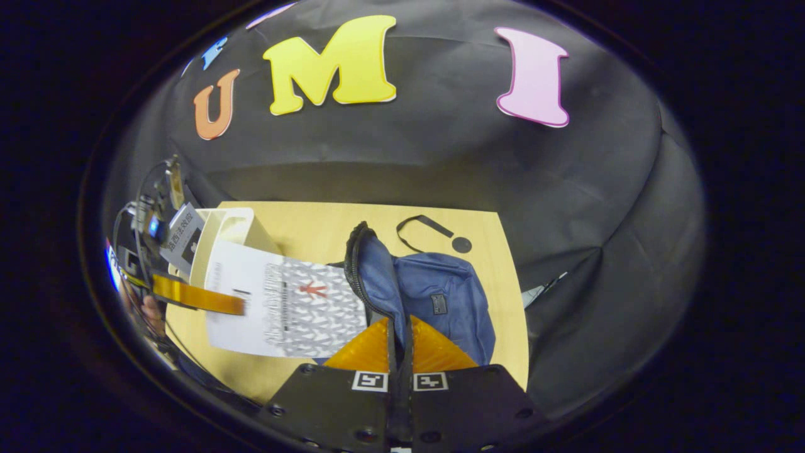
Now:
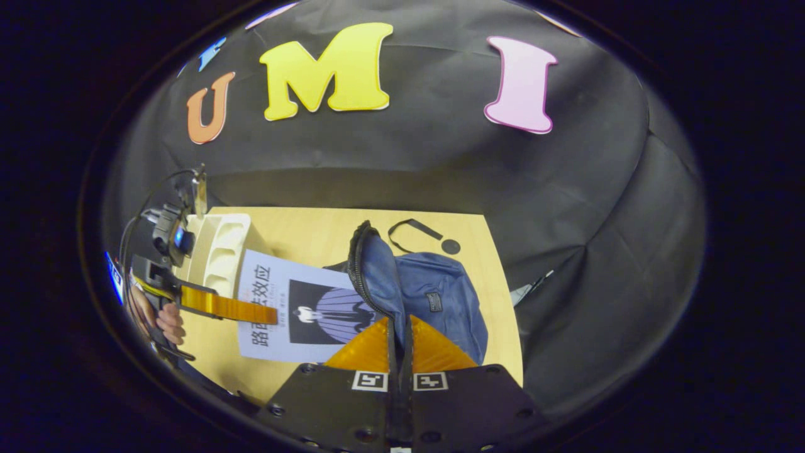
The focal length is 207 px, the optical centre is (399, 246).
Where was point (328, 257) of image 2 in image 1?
[334, 253]
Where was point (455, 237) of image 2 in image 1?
[466, 235]
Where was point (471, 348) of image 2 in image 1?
[475, 351]
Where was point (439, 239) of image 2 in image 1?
[449, 237]
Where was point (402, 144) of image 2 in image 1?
[410, 137]
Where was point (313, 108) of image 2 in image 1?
[318, 102]
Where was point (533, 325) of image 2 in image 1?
[543, 328]
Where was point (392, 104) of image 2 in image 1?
[399, 96]
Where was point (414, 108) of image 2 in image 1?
[422, 100]
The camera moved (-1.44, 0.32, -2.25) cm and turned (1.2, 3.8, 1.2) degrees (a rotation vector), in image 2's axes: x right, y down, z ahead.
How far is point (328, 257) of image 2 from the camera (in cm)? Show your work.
In image 1: (334, 253)
Lens distortion: small
With the camera's turn undone = (334, 253) rotated by (-1.2, -3.8, -1.2) degrees = (319, 259)
Parallax in x = 319 - 328 = -9 px, too small to triangulate
Estimated depth: about 54.1 cm
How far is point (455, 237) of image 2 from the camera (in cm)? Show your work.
In image 1: (466, 235)
Lens distortion: small
With the camera's turn undone = (466, 235) rotated by (-1.2, -3.8, -1.2) degrees = (451, 238)
Parallax in x = 451 - 455 = -4 px, too small to triangulate
Estimated depth: about 60.7 cm
